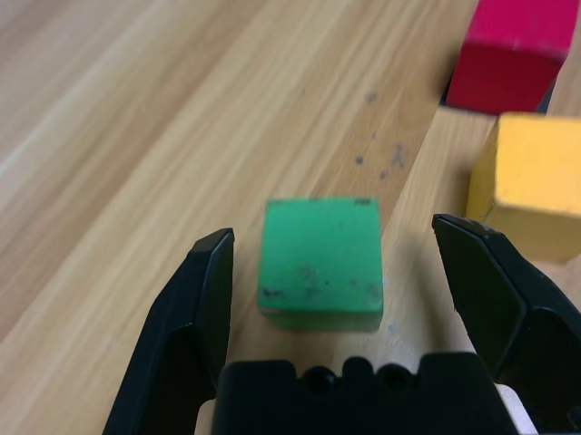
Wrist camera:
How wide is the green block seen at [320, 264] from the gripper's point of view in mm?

Around 42mm.

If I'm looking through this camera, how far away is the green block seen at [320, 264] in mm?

Around 122mm.

